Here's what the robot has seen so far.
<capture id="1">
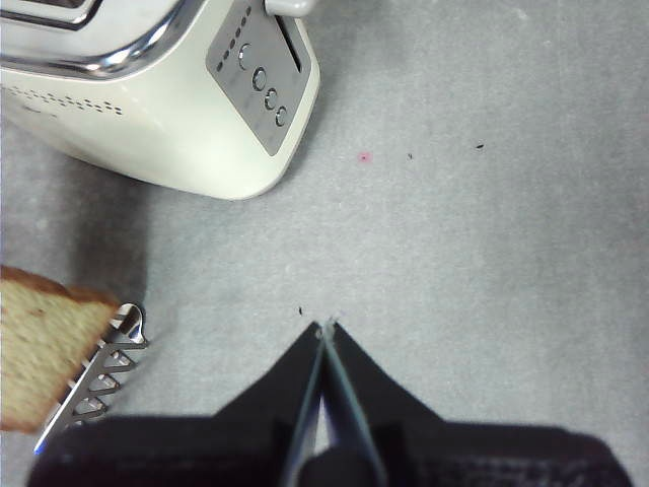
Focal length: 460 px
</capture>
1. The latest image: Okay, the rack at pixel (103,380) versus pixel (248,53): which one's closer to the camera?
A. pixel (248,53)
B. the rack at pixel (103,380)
A. pixel (248,53)
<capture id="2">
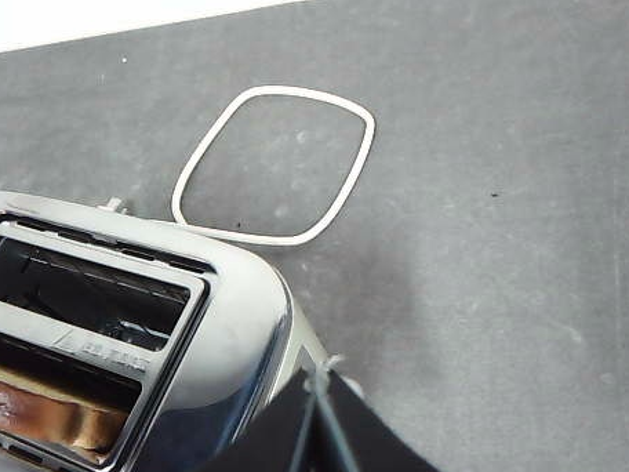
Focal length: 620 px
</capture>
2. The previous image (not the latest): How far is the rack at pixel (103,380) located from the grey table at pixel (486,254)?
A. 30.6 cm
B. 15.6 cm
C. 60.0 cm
A. 30.6 cm
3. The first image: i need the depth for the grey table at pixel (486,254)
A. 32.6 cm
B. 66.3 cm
A. 32.6 cm
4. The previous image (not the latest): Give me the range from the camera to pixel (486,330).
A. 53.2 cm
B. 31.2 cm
B. 31.2 cm
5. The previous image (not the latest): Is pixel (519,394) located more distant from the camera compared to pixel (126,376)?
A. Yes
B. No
B. No
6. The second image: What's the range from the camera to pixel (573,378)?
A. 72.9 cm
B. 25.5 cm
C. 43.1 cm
C. 43.1 cm
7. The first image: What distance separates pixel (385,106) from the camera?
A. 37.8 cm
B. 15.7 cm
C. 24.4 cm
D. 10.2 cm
A. 37.8 cm
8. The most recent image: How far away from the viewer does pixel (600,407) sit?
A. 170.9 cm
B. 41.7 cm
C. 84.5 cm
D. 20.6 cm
B. 41.7 cm
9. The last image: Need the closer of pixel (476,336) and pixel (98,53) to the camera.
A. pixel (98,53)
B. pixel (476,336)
B. pixel (476,336)
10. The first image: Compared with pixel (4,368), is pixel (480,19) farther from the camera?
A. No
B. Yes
B. Yes
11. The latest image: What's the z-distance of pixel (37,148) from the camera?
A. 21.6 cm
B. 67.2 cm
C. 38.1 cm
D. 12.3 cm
B. 67.2 cm
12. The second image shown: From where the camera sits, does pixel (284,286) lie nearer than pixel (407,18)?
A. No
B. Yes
B. Yes
